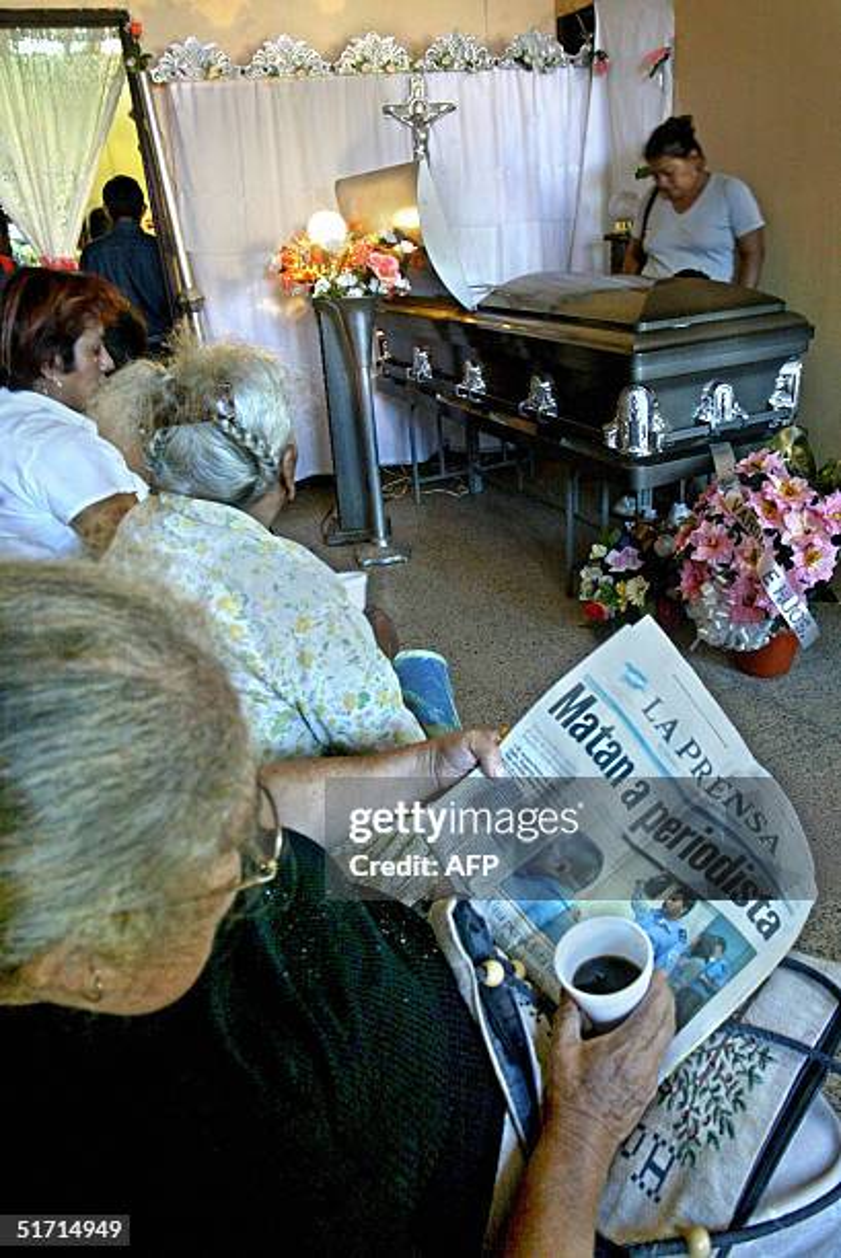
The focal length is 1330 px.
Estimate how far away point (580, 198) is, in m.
6.199
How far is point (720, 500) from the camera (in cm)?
400.8
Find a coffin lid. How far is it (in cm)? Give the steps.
Pixel: (628, 301)
Edges: (486, 297), (784, 305)
Span in pixels = √((784 - 486)² + (305 - 297)²) = 298 px
True span ≈ 96.8 cm
Distance from the camera = focal length · true span / span in pixels = 1330 · 96.8 / 298 = 432.0 cm
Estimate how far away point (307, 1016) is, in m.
2.115
